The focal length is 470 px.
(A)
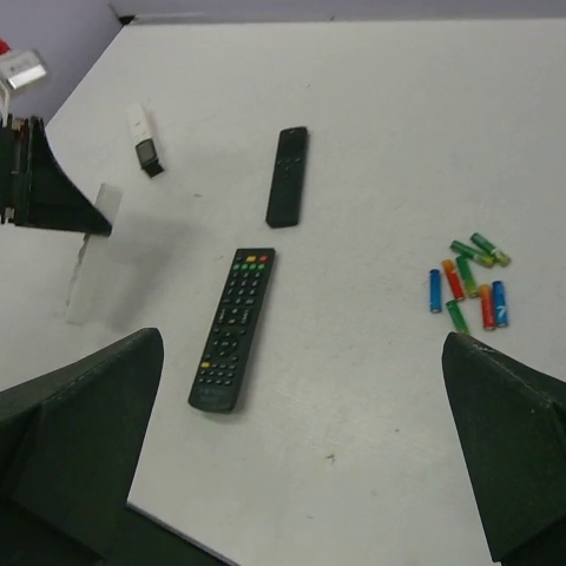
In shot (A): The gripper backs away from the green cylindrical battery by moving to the left.
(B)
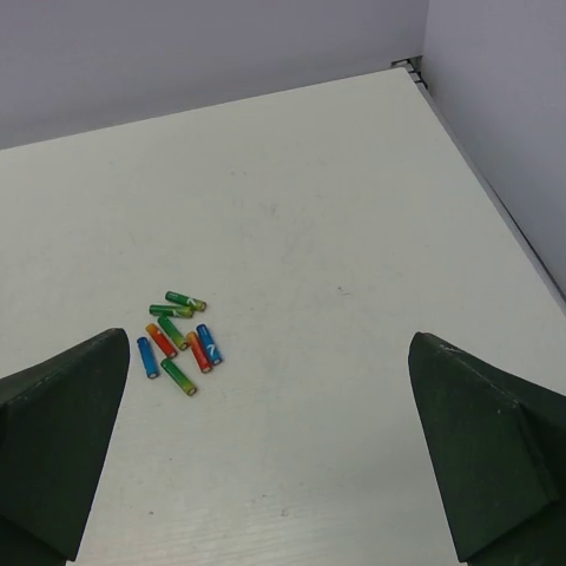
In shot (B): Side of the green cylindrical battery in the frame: left.
